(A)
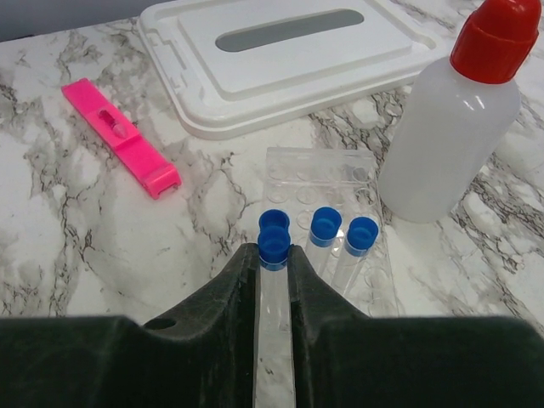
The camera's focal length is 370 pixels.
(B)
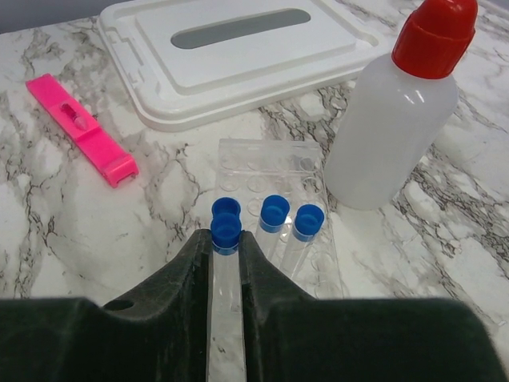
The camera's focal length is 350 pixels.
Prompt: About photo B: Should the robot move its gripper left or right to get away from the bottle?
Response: left

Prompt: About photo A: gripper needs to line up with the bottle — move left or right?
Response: right

